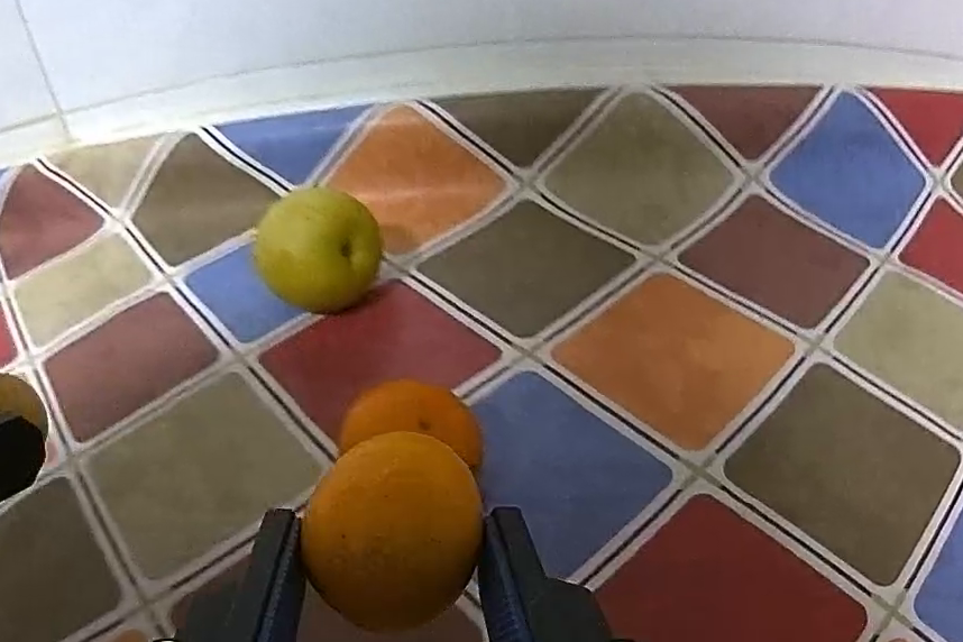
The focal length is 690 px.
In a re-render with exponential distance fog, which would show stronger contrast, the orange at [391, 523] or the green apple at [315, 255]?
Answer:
the orange
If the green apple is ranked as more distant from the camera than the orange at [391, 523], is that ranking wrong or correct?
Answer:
correct
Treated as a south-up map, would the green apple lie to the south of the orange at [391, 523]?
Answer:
yes
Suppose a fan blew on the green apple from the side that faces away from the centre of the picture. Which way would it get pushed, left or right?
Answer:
right
